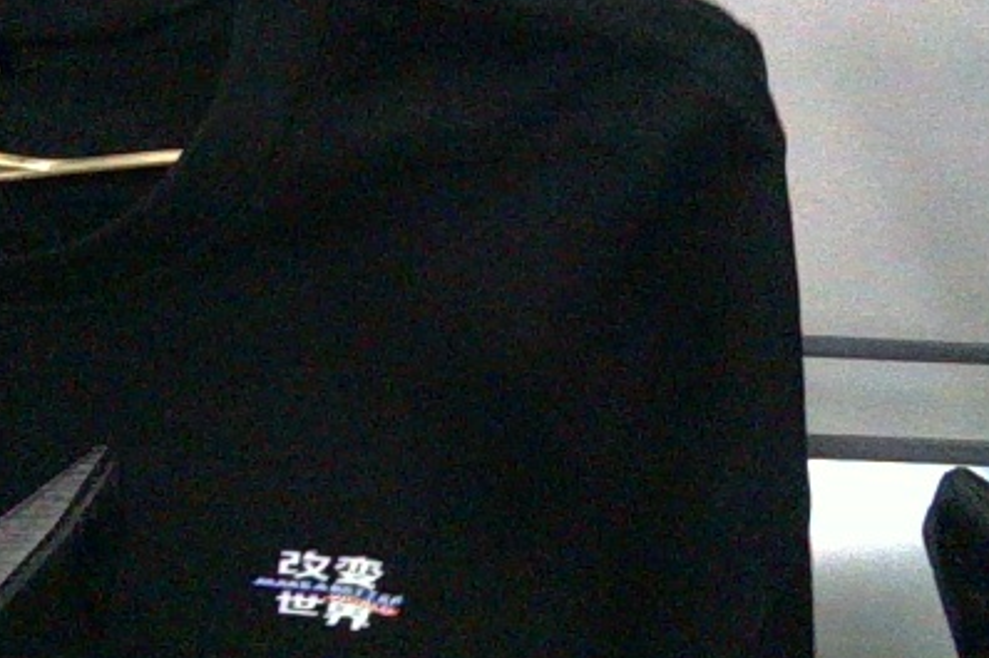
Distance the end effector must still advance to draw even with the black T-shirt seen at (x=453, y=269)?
About 0.13m
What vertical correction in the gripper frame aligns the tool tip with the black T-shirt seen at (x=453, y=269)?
0.04m down
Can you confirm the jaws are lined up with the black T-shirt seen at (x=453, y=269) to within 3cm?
No
